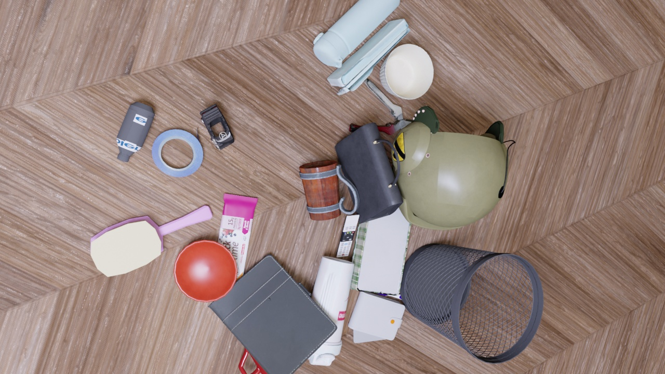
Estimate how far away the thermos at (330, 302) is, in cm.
101.4
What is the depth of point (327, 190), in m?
0.94
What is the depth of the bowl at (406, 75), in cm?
103.4
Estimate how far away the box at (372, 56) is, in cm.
99.8
